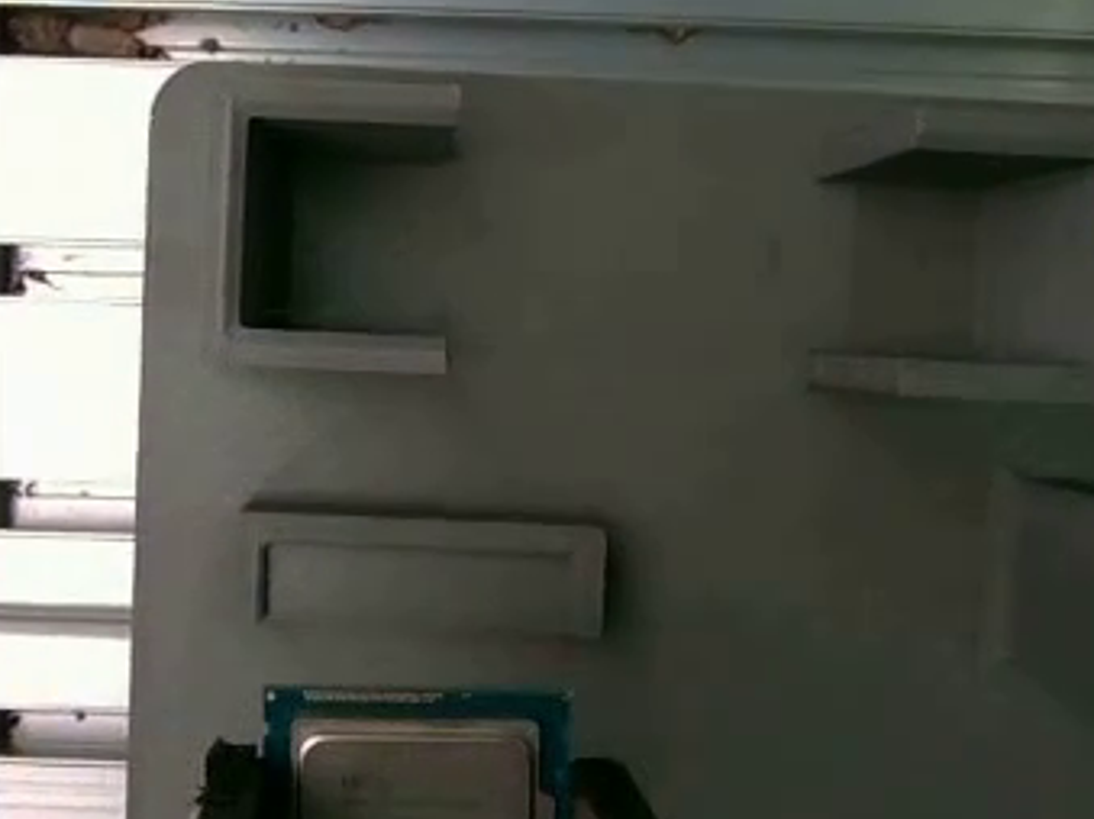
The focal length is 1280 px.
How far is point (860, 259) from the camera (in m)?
0.207
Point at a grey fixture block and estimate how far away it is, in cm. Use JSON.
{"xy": [1002, 227], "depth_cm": 19.9}
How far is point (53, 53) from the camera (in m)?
0.216
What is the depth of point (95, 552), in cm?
21.9
